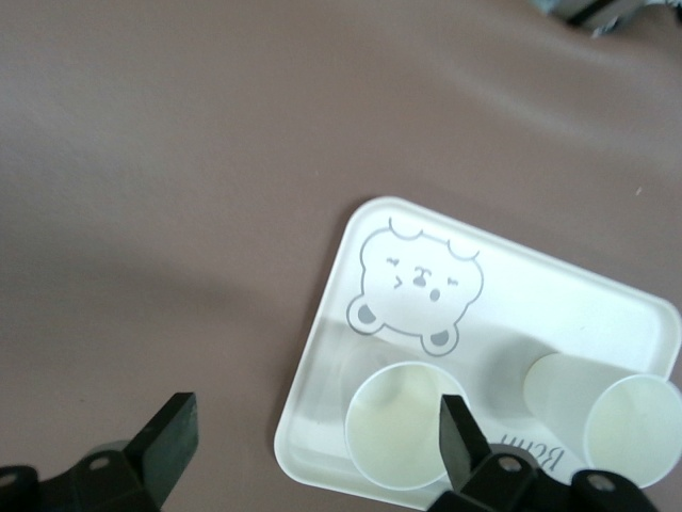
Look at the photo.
**Could you tell me how far apart the spot at (529, 217) and the spot at (213, 432) really are?**
29.3 cm.

**Could you tell me how far apart the spot at (342, 298) and the spot at (225, 21) really are?**
21.0 cm.

**Could you tell me how far apart the spot at (67, 475) and the spot at (617, 334) really are?**
39.1 cm.

**Quick one: depth of the spot at (67, 475)?**
10.6 cm.

**The spot at (227, 415) is less than 20 cm from camera, true? True or false?**
False.

**Which of these two is further from the camera: the spot at (617, 334), the spot at (213, 432)?**
The spot at (617, 334).

**What's the camera depth reading for the spot at (225, 21)?**
28.3 cm.

